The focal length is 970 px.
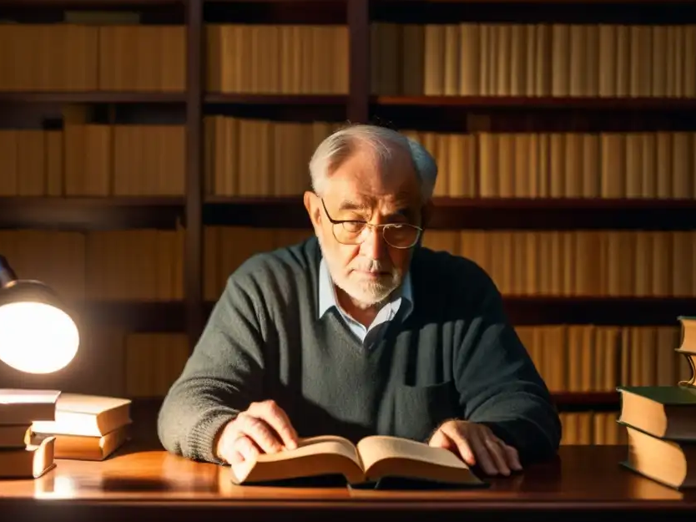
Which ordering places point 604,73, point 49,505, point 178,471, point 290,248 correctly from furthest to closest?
1. point 604,73
2. point 290,248
3. point 178,471
4. point 49,505

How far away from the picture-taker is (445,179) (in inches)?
125

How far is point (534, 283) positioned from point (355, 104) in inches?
32.5

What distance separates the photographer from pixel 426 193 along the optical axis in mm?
1790

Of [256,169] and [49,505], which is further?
[256,169]

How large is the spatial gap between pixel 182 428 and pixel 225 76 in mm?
1873

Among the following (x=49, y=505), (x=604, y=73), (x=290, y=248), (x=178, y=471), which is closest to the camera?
(x=49, y=505)

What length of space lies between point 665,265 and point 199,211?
153 cm

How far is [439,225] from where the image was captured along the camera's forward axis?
343 cm

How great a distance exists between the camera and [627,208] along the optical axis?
3.34 metres

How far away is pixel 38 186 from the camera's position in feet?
10.4

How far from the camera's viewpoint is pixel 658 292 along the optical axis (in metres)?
3.18

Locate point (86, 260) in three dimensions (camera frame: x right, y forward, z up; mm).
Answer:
(-863, 3207, 3)

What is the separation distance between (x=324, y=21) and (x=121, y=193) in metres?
0.92

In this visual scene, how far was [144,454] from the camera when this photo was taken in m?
1.54

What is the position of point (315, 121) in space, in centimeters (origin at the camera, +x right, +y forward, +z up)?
(-11, 331, 48)

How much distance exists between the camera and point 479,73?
315 centimetres

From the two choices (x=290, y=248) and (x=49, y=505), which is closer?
(x=49, y=505)

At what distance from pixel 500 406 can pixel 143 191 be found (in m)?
1.87

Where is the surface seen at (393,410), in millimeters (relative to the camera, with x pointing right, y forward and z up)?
(84, 1804, -276)

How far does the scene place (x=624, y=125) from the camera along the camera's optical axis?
3.43m

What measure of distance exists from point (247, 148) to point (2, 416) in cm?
196

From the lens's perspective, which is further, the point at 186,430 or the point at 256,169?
the point at 256,169
